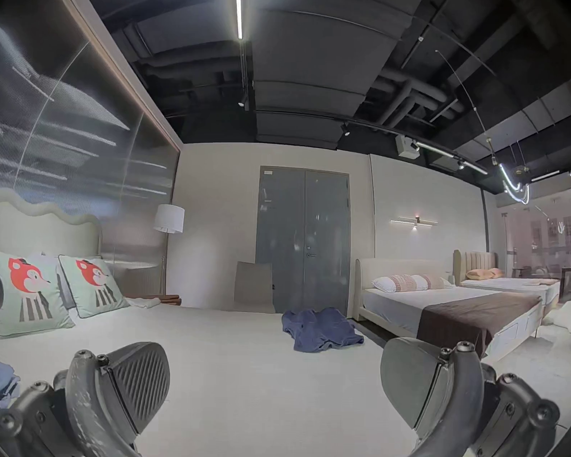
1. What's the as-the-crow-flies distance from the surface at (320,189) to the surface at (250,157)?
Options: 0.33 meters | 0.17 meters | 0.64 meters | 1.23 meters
1.23 meters
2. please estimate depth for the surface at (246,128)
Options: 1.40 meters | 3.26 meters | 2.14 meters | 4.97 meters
3.26 meters
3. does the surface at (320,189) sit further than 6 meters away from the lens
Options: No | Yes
No
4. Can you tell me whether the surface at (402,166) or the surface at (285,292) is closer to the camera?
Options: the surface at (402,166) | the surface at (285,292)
the surface at (285,292)
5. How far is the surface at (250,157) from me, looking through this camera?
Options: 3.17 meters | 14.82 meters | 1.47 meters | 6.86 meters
3.17 meters
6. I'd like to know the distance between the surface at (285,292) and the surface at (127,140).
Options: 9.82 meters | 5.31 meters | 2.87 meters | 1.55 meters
2.87 meters
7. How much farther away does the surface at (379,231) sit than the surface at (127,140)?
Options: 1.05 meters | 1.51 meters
1.51 meters
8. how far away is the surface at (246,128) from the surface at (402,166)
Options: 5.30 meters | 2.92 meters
2.92 meters
